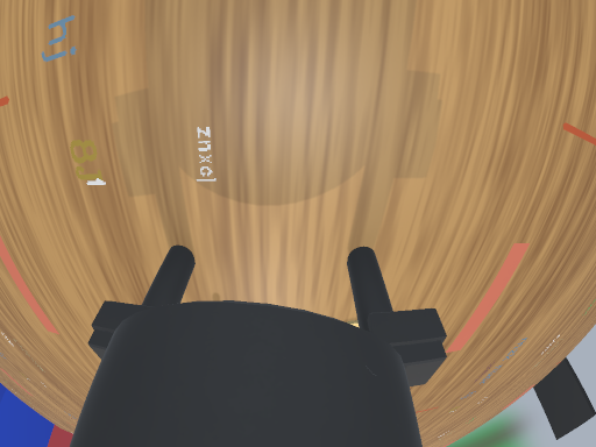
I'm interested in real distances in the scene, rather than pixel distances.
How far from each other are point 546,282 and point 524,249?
5.4 cm

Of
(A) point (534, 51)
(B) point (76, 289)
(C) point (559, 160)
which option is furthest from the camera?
(B) point (76, 289)

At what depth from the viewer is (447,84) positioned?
7.0 centimetres

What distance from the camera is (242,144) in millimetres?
80

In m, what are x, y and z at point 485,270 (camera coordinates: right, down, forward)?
(0.092, 0.023, 0.115)

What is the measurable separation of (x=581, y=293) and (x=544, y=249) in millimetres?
123

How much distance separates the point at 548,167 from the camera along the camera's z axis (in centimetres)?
8.5

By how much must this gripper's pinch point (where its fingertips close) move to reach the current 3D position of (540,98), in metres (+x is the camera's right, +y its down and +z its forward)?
(0.102, -0.060, -0.031)

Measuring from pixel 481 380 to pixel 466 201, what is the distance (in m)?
0.225

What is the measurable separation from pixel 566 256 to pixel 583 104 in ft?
0.320

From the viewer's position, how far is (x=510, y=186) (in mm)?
90

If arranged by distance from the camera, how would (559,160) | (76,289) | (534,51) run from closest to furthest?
(534,51)
(559,160)
(76,289)

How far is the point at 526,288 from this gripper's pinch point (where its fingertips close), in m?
0.154

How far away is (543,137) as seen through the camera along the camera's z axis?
0.258 ft

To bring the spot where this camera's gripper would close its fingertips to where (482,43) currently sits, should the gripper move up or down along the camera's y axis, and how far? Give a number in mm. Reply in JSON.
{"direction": "up", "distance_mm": 69}

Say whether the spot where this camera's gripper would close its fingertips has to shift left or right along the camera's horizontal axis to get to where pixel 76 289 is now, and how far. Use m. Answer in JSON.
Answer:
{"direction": "left", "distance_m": 0.104}

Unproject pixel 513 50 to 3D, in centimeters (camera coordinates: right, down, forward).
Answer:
(7.3, -5.8, 6.2)

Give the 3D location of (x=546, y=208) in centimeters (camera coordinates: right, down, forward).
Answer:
(11.9, -0.7, 9.7)

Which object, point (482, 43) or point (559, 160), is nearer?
point (482, 43)

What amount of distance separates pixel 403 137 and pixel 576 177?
0.105 metres

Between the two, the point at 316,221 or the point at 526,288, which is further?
the point at 526,288

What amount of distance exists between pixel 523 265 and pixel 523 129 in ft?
0.261

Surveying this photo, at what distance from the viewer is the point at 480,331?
0.480 ft

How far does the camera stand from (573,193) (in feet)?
0.305

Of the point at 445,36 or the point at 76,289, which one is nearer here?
the point at 445,36

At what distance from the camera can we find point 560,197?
94 mm

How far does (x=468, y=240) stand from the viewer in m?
0.104
